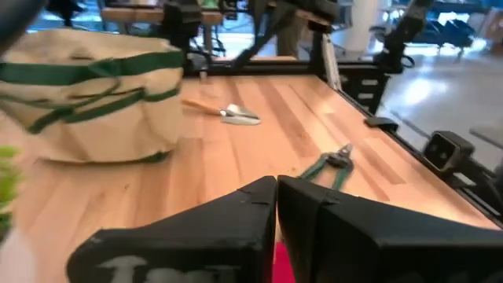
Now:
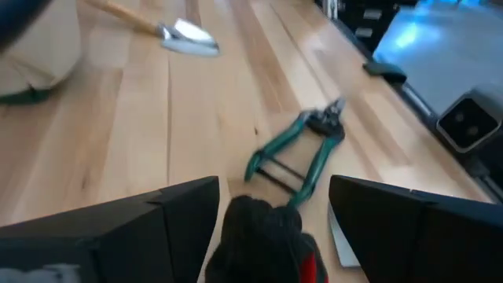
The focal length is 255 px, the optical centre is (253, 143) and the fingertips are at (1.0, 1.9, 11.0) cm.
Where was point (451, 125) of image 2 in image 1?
[430, 154]
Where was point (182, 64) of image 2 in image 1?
[237, 131]
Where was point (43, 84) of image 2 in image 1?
[165, 149]
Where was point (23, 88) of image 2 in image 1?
[155, 152]
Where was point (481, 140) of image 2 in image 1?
[450, 160]
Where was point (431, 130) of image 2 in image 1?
[420, 160]
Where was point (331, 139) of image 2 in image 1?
[345, 170]
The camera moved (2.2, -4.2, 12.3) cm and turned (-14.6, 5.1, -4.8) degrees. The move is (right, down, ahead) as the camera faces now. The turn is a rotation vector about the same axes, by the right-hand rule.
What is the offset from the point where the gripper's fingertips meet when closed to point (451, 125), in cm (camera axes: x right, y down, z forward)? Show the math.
Same point in image 1: (430, 154)
Lens distortion: small
With the camera's turn undone = (430, 154) rotated by (14.6, -5.1, 4.8) degrees = (402, 103)
Disparity in x = 402 - 451 = -49 px
Pixels from centre = 402 - 253 = 149 px
Depth = (focal length * move right - pixels from centre * move ahead) / disparity = (255 * 2.2 - 149 * 12.3) / (-49) = (561 - 1832.7) / (-49) = -1271.7 / (-49) = 26.0 cm
Right of the camera ≈ 20.5 cm
Down from the camera ≈ -1.9 cm
Offset = (right, down, depth) - fingertips = (20.5, -1.9, 26.0) - (1.0, 1.9, 11.0) = (19.5, -3.8, 15.0) cm
If I closed now, would that point be between the fingertips? no
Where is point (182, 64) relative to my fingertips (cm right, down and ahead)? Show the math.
Same point in image 1: (237, 131)
Lens distortion: small
With the camera's turn undone = (237, 131) rotated by (14.6, -5.1, 4.8) degrees = (217, 61)
Disparity in x = 217 - 182 = 35 px
Pixels from centre = 217 - 253 = -36 px
Depth = (focal length * move right - pixels from centre * move ahead) / disparity = (255 * 2.2 - (-36) * 12.3) / 35 = (561 - (-442.8)) / 35 = 1003.8 / 35 = 28.7 cm
Right of the camera ≈ -7.9 cm
Down from the camera ≈ -9.0 cm
Offset = (right, down, depth) - fingertips = (-7.9, -9.0, 28.7) - (1.0, 1.9, 11.0) = (-8.9, -10.9, 17.7) cm
If I closed now, would that point be between the fingertips? no
